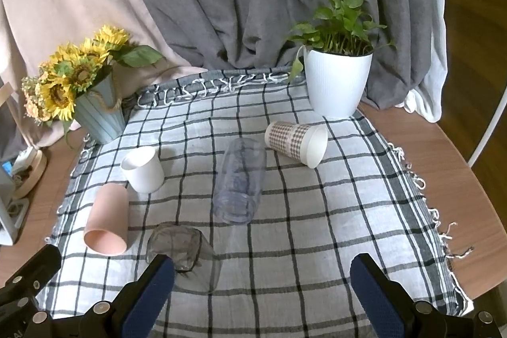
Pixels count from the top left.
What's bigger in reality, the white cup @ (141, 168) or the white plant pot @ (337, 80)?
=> white plant pot
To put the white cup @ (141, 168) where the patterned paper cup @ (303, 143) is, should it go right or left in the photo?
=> right
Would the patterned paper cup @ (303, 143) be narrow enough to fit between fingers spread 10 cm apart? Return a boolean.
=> true
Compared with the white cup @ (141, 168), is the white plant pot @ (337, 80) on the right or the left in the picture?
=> right
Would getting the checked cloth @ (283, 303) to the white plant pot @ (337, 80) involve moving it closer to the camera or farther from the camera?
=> farther
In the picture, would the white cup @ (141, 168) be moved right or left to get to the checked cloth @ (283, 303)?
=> right
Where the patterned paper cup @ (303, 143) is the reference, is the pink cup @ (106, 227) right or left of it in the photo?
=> left
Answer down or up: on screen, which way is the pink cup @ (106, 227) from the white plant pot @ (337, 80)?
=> down
